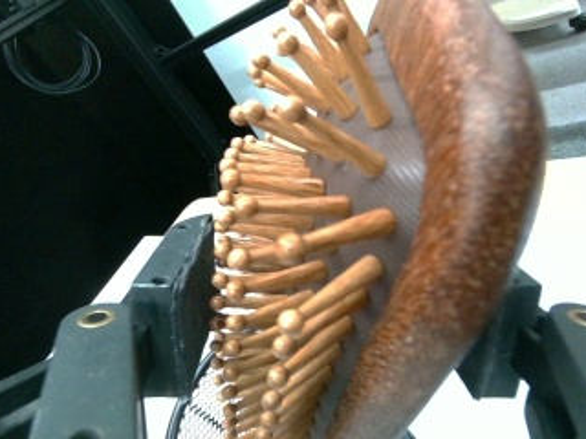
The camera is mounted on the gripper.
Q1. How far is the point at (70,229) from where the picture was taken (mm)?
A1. I'd say 1228 millimeters.

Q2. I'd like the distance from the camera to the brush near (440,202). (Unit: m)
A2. Depth: 0.035 meters.

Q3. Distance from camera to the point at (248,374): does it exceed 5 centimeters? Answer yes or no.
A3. Yes.

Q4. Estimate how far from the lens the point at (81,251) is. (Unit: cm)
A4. Close to 125.2 centimeters.

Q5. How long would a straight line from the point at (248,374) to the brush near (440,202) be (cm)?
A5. I'd say 4.8 centimeters.

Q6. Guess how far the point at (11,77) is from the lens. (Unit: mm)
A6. Roughly 1118 millimeters.

